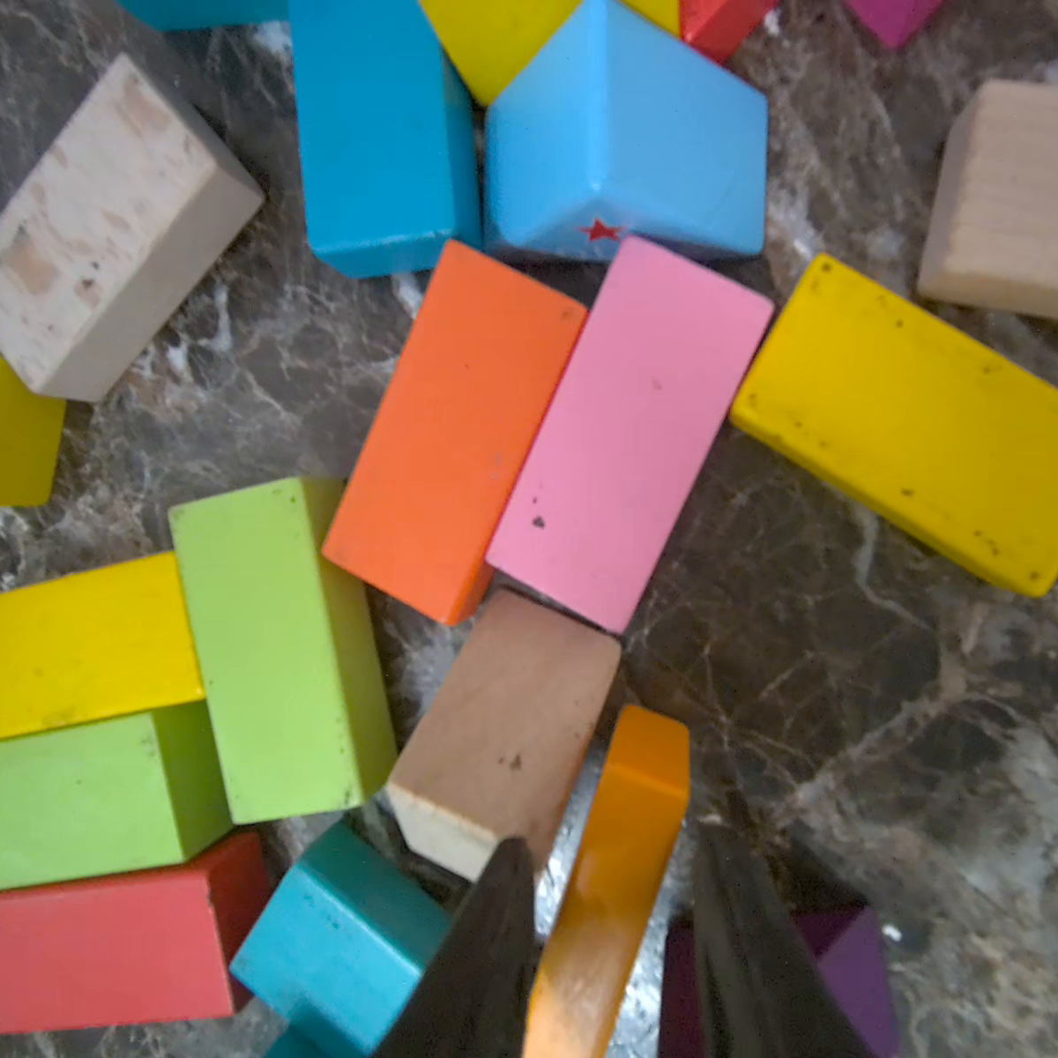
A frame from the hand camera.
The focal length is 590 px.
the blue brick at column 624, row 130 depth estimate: 9 cm
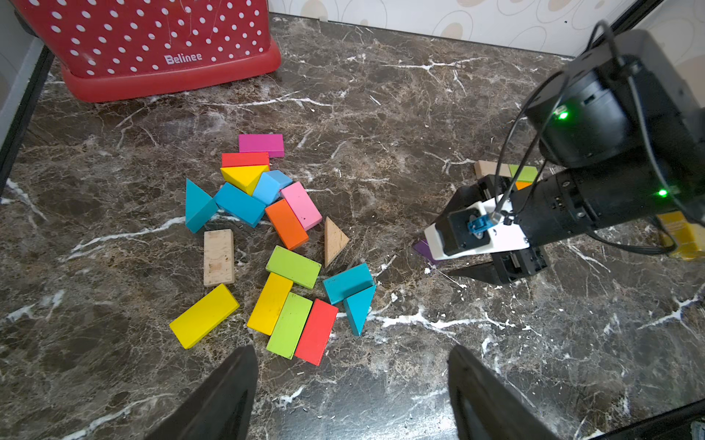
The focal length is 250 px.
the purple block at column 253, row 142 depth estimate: 35 cm
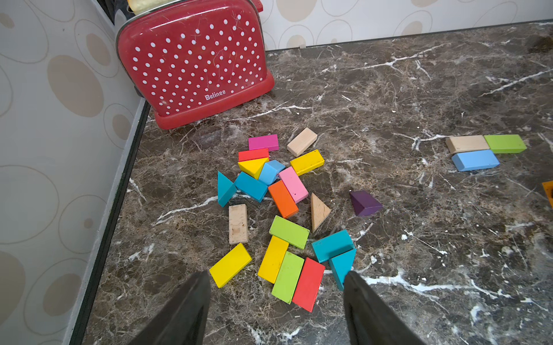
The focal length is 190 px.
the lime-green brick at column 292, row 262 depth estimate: 29 cm
